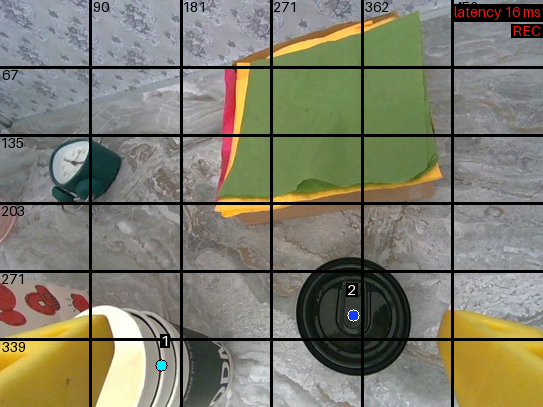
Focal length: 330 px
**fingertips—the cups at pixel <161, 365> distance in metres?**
0.16 metres

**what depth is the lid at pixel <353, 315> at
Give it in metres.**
0.28 metres

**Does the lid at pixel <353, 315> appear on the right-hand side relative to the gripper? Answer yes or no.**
yes

